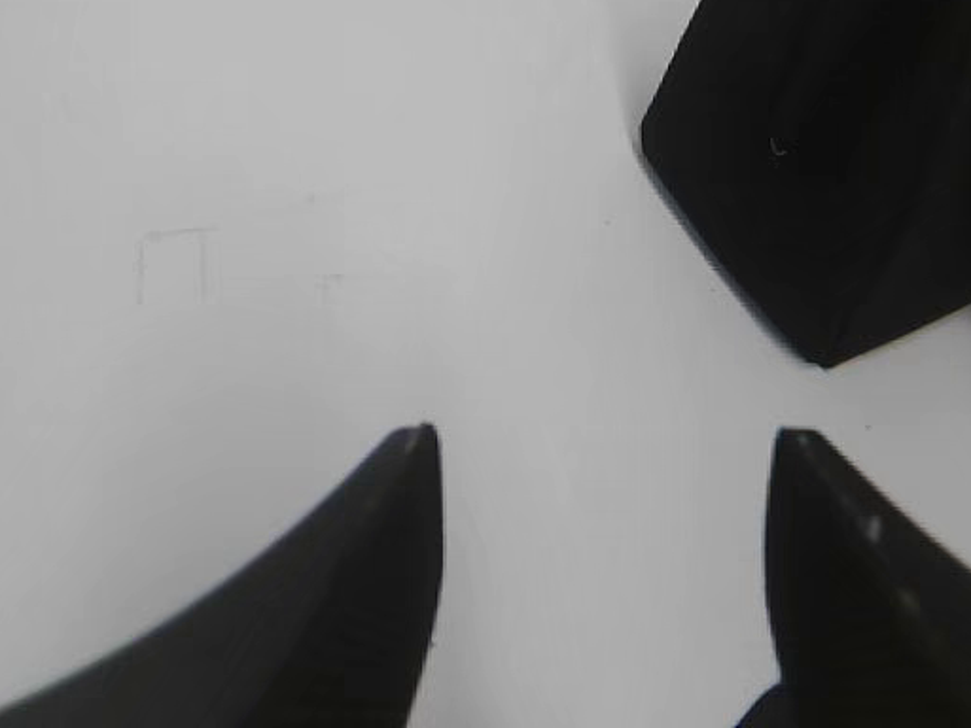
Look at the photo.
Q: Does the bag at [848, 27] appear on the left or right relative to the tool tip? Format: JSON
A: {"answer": "right"}
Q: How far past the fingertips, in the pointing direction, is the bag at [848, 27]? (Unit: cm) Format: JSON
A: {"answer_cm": 21.5}
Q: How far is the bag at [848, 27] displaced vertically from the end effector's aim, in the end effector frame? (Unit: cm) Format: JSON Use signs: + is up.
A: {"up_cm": 3.2}
